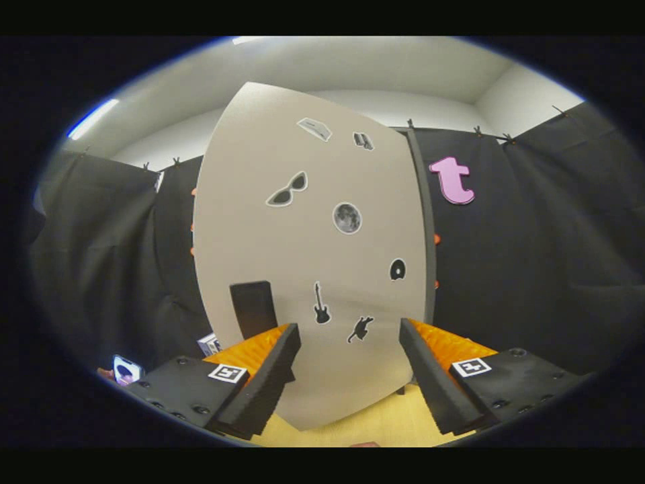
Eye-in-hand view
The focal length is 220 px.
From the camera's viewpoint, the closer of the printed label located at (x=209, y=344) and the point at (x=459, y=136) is the printed label located at (x=209, y=344).
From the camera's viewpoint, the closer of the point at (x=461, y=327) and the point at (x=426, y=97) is the point at (x=461, y=327).
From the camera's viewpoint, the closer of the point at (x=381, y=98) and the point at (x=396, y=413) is the point at (x=396, y=413).
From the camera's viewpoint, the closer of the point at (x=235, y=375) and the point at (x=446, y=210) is the point at (x=235, y=375).
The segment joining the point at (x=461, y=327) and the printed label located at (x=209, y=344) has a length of 1052 mm.
